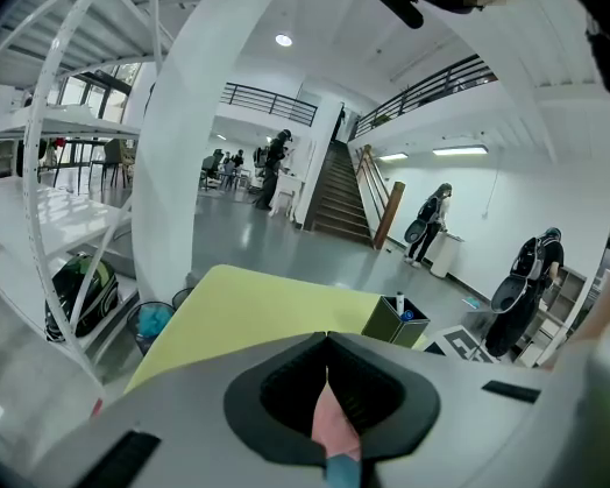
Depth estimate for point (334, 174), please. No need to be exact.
It's roughly 405 centimetres from the lens.
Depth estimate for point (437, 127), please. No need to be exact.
It's roughly 217 centimetres from the lens.
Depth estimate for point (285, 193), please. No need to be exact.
It's roughly 312 centimetres from the lens.
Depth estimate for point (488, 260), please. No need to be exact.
It's roughly 188 centimetres from the lens.
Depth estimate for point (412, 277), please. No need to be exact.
It's roughly 207 centimetres from the lens.
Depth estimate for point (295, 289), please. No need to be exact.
It's roughly 50 centimetres from the lens.
